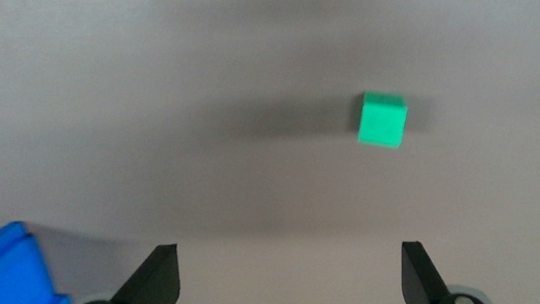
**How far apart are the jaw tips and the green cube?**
188 mm

